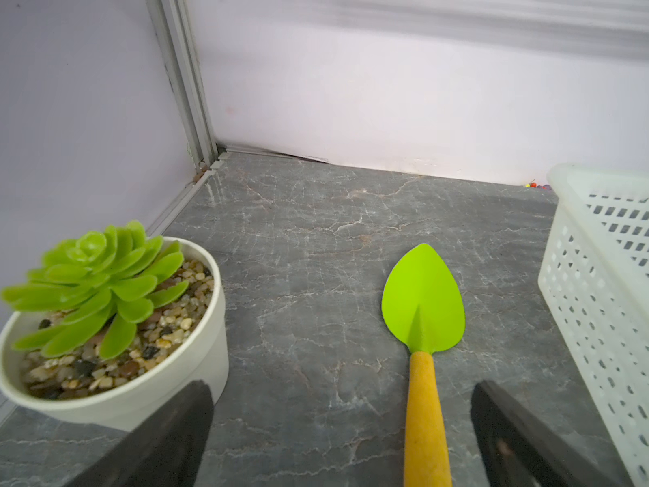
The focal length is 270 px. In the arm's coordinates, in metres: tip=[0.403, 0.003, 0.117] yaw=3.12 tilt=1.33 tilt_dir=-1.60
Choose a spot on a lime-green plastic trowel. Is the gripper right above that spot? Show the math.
Lime-green plastic trowel: pixel (424, 315)
Spot straight below the gripper: (325, 472)
Gap right in the picture ≈ 0.083 m
Gap up in the picture ≈ 0.102 m
Picture right, in the arm's axes = (cos(yaw), sin(yaw)) = (cos(3.12), sin(3.12)) = (-1.000, 0.022)
Picture up, in the arm's axes = (-sin(yaw), cos(yaw)) = (-0.022, -1.000)
Move = gap right · picture right + gap up · picture up = 0.083 · (-1.000, 0.022) + 0.102 · (-0.022, -1.000) = (-0.085, -0.100) m
New position = tip + move = (0.403, 0.003) + (-0.085, -0.100) = (0.318, -0.097) m
Length of the move = √((-0.085)² + (-0.100)²) = 0.131 m
Lined up (within 0.02 m)? 0.131 ≥ 0.02, so no
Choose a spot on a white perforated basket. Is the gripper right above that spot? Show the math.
White perforated basket: pixel (643, 286)
Spot straight below the gripper: (325, 472)
Gap right in the picture ≈ 0.160 m
Gap up in the picture ≈ 0.053 m
Picture right, in the arm's axes = (cos(yaw), sin(yaw)) = (cos(3.12), sin(3.12)) = (-1.000, 0.022)
Picture up, in the arm's axes = (-sin(yaw), cos(yaw)) = (-0.022, -1.000)
Move = gap right · picture right + gap up · picture up = 0.160 · (-1.000, 0.022) + 0.053 · (-0.022, -1.000) = (-0.161, -0.049) m
New position = tip + move = (0.403, 0.003) + (-0.161, -0.049) = (0.242, -0.046) m
Length of the move = √((-0.161)² + (-0.049)²) = 0.168 m
Lined up (within 0.02 m)? 0.168 ≥ 0.02, so no
